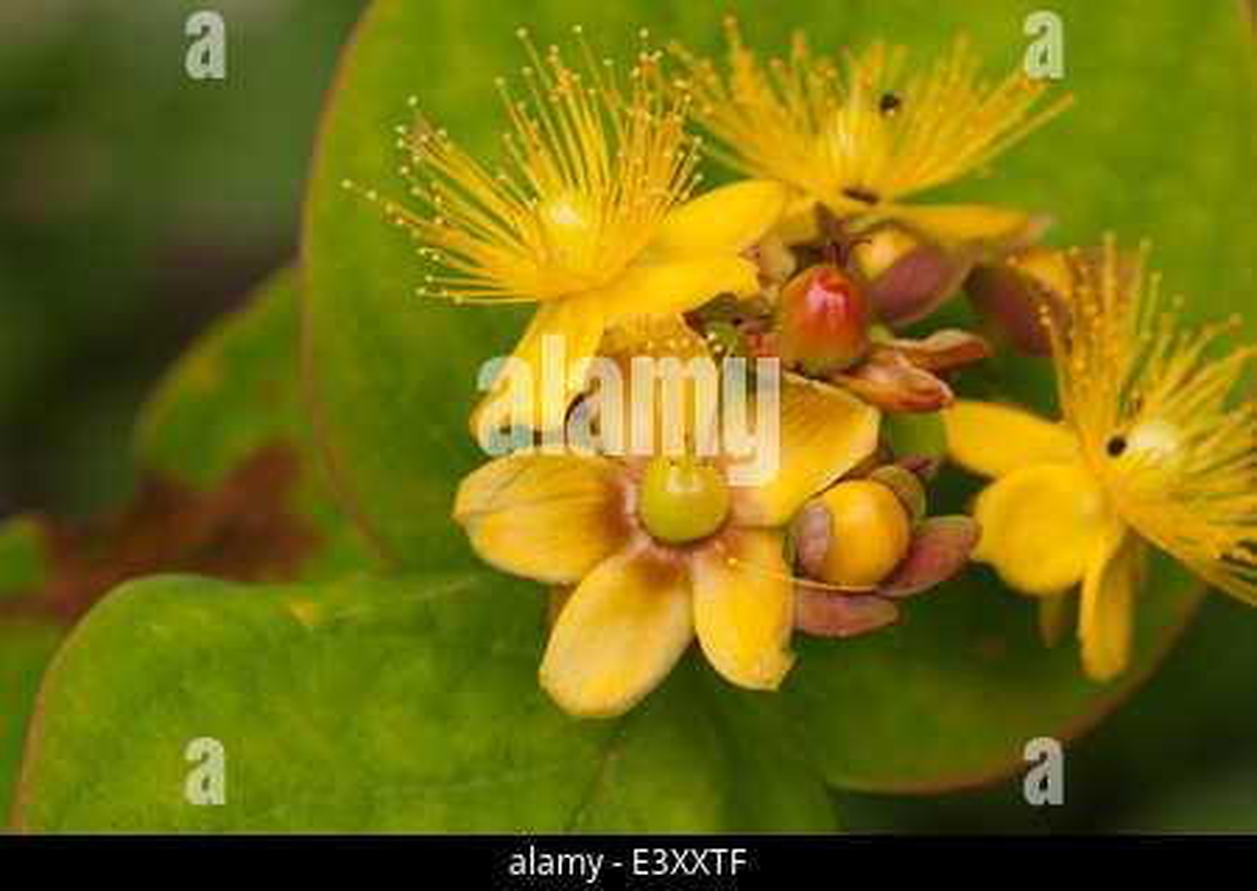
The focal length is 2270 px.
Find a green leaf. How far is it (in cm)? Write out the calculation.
Position in the image: (384, 724)
Edge pixels: (43, 696), (814, 775)
Apparent size = sqrt((814 - 43)**2 + (775 - 696)**2) = 775 px
True size ~ 5.5 cm
Depth = focal length * true size / apparent size = 2270 * 5.5 / 775 = 16.1 cm
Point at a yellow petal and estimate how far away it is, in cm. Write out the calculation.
Position in the image: (618, 632)
Edge pixels: (565, 710), (674, 557)
Apparent size = sqrt((674 - 565)**2 + (710 - 557)**2) = 188 px
True size ~ 1.3 cm
Depth = focal length * true size / apparent size = 2270 * 1.3 / 188 = 15.7 cm
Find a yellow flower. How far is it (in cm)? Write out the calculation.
Position in the image: (582, 213)
Edge pixels: (347, 185), (783, 202)
Apparent size = sqrt((783 - 347)**2 + (202 - 185)**2) = 436 px
True size ~ 3.1 cm
Depth = focal length * true size / apparent size = 2270 * 3.1 / 436 = 16.1 cm
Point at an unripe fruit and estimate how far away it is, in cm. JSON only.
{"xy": [822, 319], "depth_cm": 15.2}
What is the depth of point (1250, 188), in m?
0.177
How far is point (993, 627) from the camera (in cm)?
17.5
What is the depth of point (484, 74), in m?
0.170
